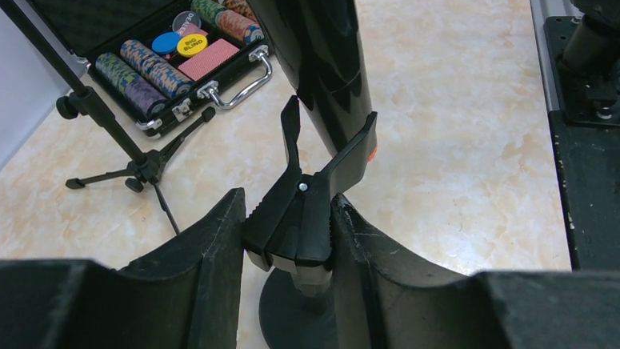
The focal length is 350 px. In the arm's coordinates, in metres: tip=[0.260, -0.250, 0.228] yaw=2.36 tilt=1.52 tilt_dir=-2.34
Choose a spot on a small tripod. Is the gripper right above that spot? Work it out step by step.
Small tripod: pixel (84, 102)
Where the gripper would land: (286, 201)
Error right in the image: about -0.198 m
Error up in the image: about 0.154 m
Image right, in the arm's axes = (cos(yaw), sin(yaw)) = (cos(2.36), sin(2.36)) = (-0.710, 0.704)
Image up, in the arm's axes = (-sin(yaw), cos(yaw)) = (-0.704, -0.710)
Move = error right * image right + error up * image up = -0.198 * (-0.710, 0.704) + 0.154 * (-0.704, -0.710) = (0.032, -0.249) m
Target = tip + move = (0.260, -0.250) + (0.032, -0.249) = (0.292, -0.499) m
Distance to move = sqrt(0.032^2 + (-0.249)^2) = 0.251 m
Lined up (within 0.02 m)? 0.251 >= 0.02, so no
